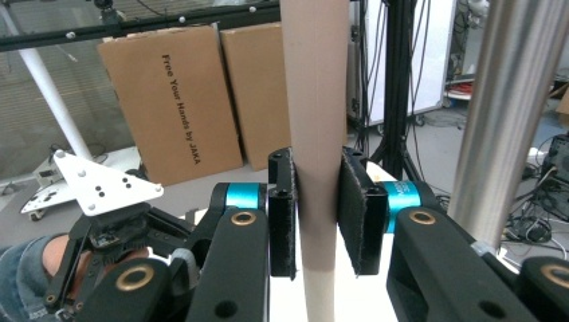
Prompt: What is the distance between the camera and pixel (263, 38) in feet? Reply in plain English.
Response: Pixel (263, 38) is at a depth of 6 feet.

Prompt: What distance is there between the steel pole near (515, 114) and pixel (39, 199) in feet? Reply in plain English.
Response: Pixel (39, 199) lies at a distance from the steel pole near (515, 114) of about 8 feet.

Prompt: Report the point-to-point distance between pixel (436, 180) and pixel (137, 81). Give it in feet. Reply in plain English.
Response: Measured in 3D, the distance from pixel (436, 180) to pixel (137, 81) is 6 feet.

